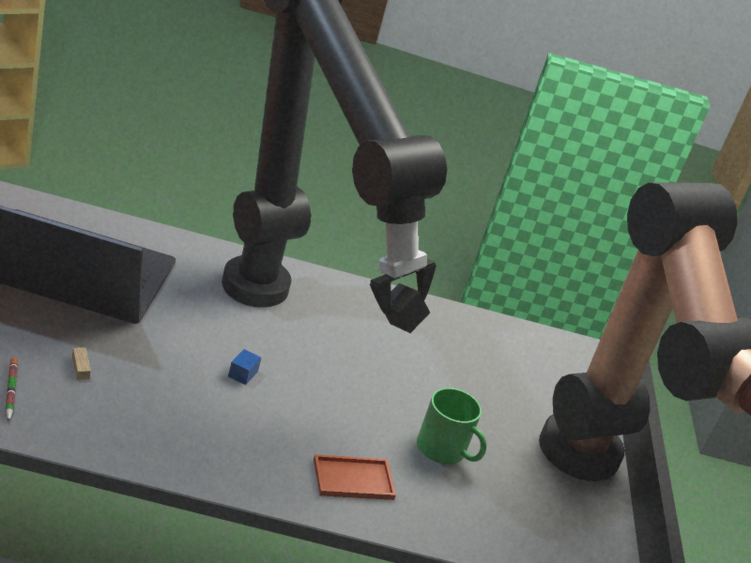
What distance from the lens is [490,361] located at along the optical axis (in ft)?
6.854

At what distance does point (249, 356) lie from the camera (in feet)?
6.169

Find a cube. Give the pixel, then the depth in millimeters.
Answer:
[406, 308], 1723 millimeters

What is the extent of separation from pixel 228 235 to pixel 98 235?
5.799 ft

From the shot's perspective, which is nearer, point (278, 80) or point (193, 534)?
point (278, 80)

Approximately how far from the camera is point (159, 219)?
11.531ft

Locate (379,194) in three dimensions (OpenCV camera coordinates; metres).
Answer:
(0.006, -0.122, 1.630)

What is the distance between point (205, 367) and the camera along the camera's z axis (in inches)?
73.95

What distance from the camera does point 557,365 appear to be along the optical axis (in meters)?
2.132

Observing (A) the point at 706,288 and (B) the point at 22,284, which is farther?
(B) the point at 22,284

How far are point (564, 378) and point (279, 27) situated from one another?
0.725m

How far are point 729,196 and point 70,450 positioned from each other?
1.019 m

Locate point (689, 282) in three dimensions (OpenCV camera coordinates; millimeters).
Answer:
(436, 2, 1605)

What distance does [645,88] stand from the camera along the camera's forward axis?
289.5 cm

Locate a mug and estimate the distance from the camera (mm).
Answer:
(448, 433), 1794 mm

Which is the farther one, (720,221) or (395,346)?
(395,346)

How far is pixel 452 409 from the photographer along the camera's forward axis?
1.868 metres

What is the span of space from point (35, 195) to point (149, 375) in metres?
0.537

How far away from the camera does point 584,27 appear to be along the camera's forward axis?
4904 mm
